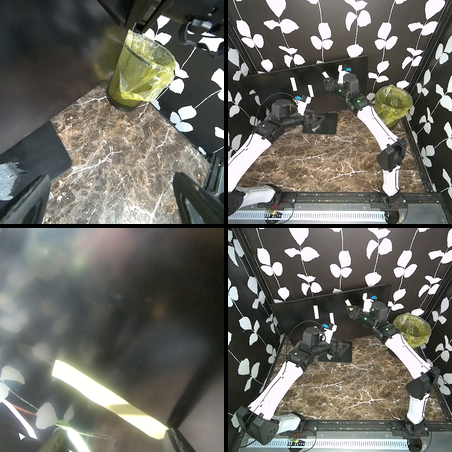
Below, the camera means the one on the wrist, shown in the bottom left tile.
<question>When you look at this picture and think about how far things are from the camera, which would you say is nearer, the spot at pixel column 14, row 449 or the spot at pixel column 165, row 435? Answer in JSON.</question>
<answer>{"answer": "spot at pixel column 165, row 435"}</answer>
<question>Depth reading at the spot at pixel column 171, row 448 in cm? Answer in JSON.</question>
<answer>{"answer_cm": 8.0}</answer>
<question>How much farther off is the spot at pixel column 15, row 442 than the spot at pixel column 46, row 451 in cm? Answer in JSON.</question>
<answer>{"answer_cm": 50.5}</answer>
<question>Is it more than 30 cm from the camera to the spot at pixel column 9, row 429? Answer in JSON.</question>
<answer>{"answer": true}</answer>
